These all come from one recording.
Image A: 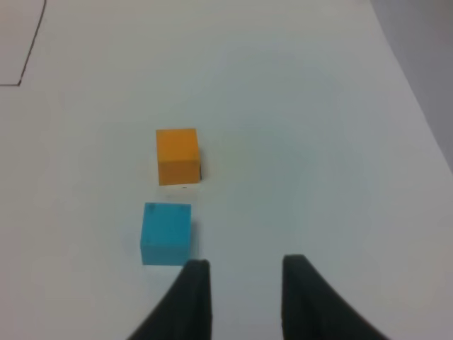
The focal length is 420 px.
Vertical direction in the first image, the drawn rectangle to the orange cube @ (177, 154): down.
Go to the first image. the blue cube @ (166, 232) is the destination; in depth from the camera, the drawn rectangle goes closer
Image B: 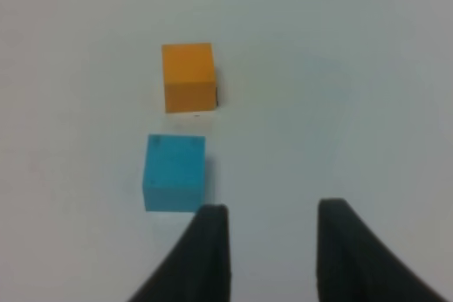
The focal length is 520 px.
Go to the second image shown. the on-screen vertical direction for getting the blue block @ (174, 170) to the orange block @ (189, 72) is up
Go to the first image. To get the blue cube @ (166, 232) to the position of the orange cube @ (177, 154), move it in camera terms 3 mm to the right, 67 mm up and 48 mm forward.
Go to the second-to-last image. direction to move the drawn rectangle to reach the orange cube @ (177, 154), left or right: right
